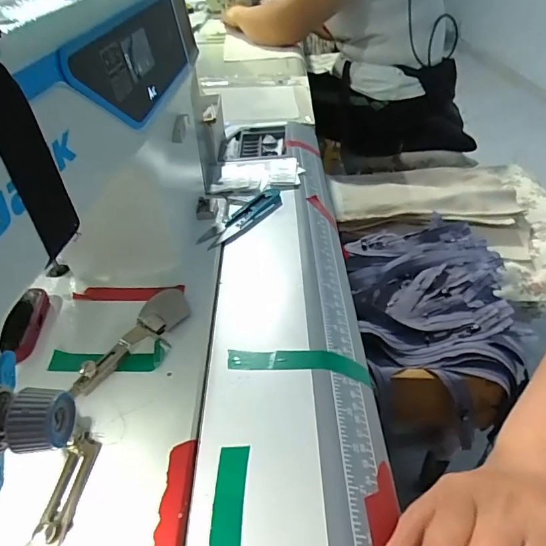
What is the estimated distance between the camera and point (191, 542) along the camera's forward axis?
0.763ft

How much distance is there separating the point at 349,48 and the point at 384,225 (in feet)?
1.898

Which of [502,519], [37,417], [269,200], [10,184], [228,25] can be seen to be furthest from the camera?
[228,25]

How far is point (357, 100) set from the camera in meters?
1.241

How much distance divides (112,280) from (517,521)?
1.132ft

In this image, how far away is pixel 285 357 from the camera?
0.323 meters

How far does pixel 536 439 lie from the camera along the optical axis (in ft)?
0.905

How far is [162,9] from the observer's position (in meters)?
0.357

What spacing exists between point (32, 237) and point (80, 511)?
0.160 m

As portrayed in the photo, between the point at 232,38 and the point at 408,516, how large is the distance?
124.6 cm

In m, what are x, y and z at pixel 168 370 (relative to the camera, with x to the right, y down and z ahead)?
(-0.075, 0.070, 0.319)

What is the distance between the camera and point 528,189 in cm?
113.4

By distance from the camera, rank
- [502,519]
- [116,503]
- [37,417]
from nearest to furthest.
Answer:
[37,417] < [502,519] < [116,503]

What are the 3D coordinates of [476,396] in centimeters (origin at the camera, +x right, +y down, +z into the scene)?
(26.6, 16.2, 59.1)

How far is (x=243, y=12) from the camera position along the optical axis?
43.32 inches

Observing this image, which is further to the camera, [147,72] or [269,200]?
[269,200]

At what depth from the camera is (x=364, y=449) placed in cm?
27.6

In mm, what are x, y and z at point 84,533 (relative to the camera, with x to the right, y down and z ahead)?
(-101, 139, 237)

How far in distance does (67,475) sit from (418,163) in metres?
1.309

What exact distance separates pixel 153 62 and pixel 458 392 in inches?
20.53

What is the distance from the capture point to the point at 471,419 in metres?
0.603

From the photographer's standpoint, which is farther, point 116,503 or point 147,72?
point 147,72

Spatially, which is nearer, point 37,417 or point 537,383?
point 37,417
